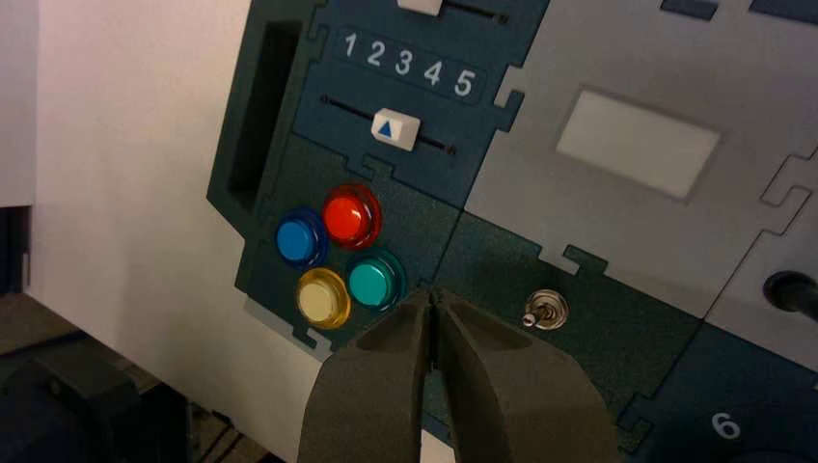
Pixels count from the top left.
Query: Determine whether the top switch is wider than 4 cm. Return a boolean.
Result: false
